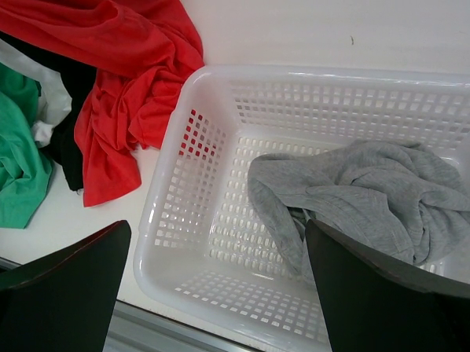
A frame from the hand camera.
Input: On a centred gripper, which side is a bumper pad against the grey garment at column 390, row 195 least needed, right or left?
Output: left
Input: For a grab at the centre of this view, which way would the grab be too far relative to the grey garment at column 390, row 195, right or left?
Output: left
